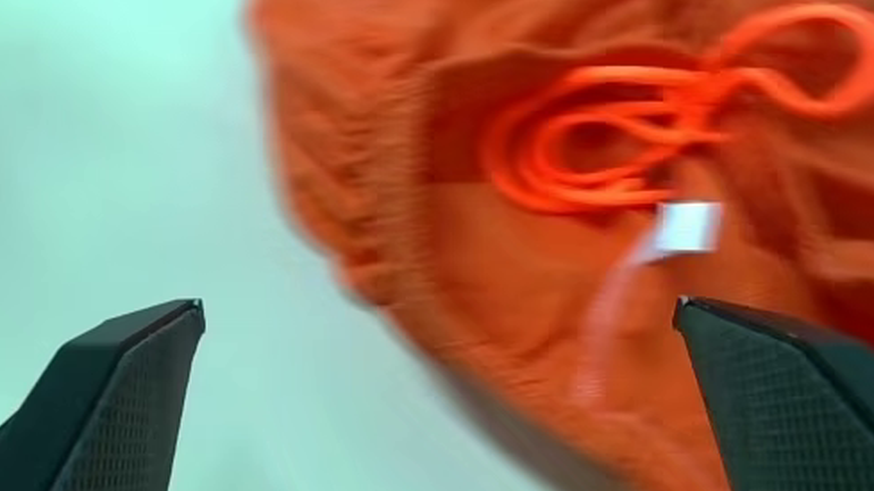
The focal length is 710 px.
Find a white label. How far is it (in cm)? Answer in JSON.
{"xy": [683, 227], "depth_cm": 18.2}
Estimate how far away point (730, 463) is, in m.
0.088
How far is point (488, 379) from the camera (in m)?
0.148
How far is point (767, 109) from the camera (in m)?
0.184
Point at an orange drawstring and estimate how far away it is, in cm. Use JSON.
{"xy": [647, 122], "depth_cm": 19.6}
